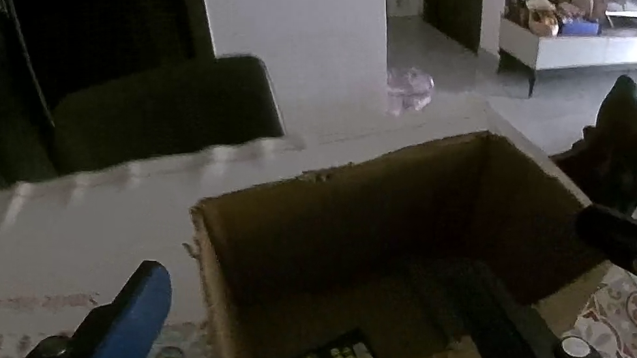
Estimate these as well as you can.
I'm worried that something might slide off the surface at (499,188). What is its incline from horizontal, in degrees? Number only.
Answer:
87
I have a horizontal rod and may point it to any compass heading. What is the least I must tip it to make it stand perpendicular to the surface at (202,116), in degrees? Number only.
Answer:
25
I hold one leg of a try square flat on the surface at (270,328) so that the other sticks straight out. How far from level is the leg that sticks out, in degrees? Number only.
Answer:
82
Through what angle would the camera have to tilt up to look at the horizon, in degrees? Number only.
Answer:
39
